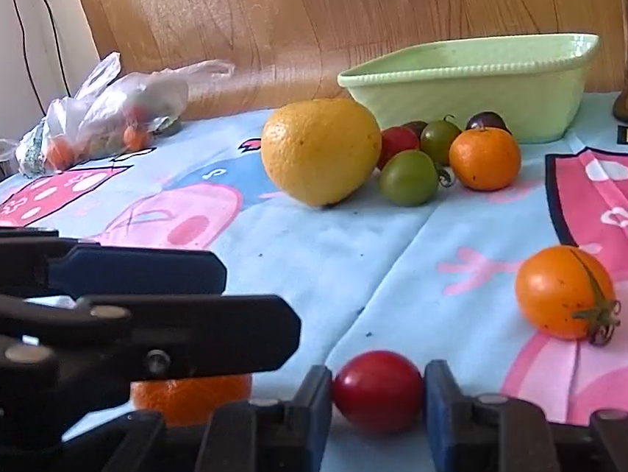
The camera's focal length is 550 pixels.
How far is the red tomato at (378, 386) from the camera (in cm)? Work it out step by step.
Real span ≈ 2.3 cm
Endpoints: (378, 350), (378, 437)
Span in pixels = 437 - 350 = 87 px
Depth = focal length * real span / span in pixels = 550 * 2.3 / 87 = 14.5 cm
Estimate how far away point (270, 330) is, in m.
0.123
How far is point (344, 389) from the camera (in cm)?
13.7
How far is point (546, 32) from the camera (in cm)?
46.8
